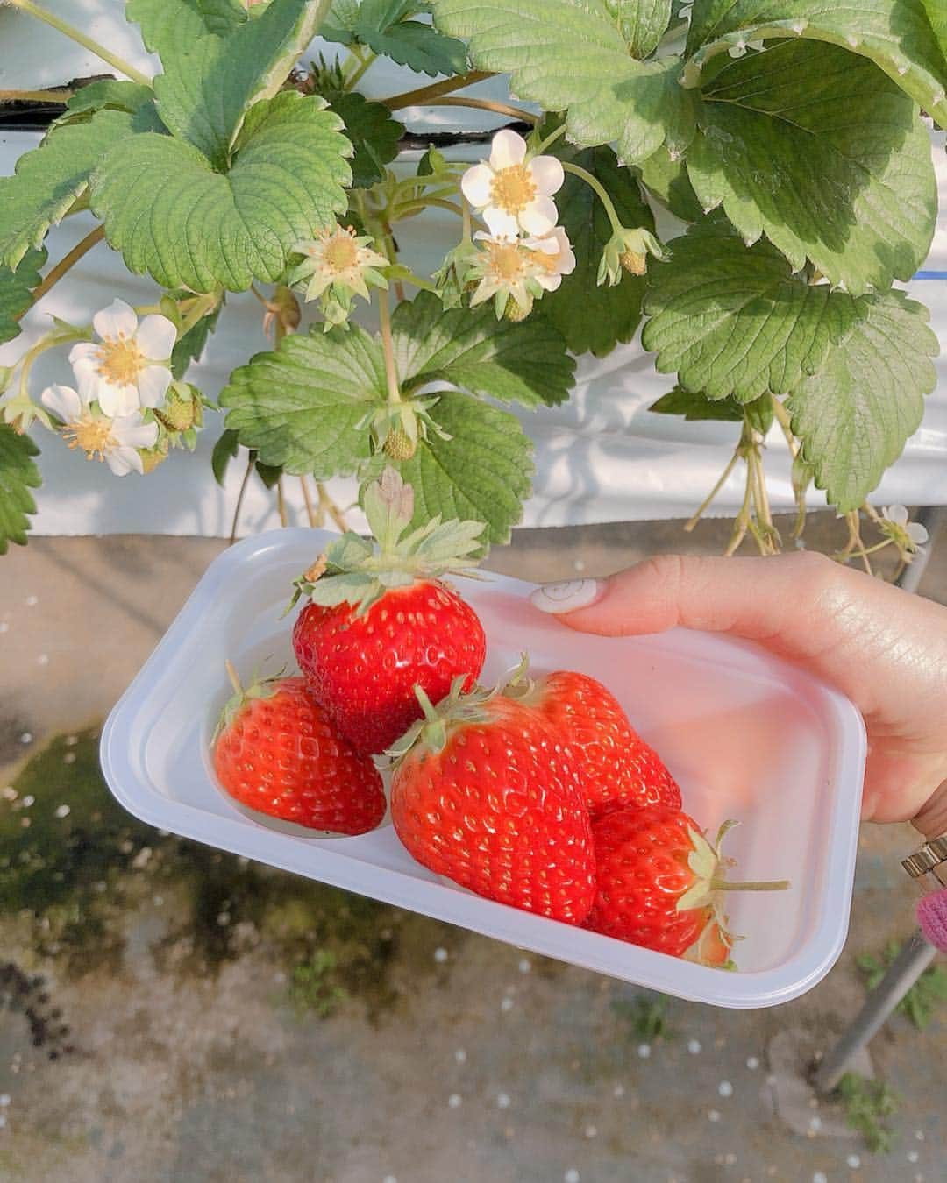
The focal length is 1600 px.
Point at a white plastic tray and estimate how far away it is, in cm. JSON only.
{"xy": [663, 690], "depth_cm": 38.8}
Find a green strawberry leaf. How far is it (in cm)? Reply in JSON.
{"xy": [822, 162], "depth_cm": 33.3}
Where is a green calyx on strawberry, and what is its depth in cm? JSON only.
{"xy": [392, 553], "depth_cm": 34.5}
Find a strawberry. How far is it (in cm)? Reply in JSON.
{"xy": [388, 620], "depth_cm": 34.4}
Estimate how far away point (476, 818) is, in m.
0.33
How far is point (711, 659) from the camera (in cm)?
38.2
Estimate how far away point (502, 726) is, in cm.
33.3
